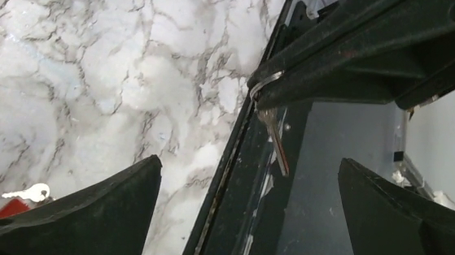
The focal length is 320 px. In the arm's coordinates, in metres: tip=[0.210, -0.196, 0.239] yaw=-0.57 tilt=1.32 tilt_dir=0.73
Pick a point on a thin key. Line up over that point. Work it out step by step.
Thin key: pixel (266, 116)
Going straight down, the gripper lands at: (83, 201)
Offset right in the image ≈ -0.003 m
Offset up in the image ≈ 0.021 m
Image right, in the arm's axes = (cos(yaw), sin(yaw)) = (cos(-0.57), sin(-0.57)) = (0.842, -0.540)
Image up, in the arm's axes = (-sin(yaw), cos(yaw)) = (0.540, 0.842)
Move = offset right × image right + offset up × image up = -0.003 × (0.842, -0.540) + 0.021 × (0.540, 0.842) = (0.009, 0.019) m
Target = tip + move = (0.210, -0.196) + (0.009, 0.019) = (0.219, -0.177) m
Distance to move = √(0.009² + 0.019²) = 0.021 m
Lined up before the move (within 0.02 m)? 0.021 ≥ 0.02, so no
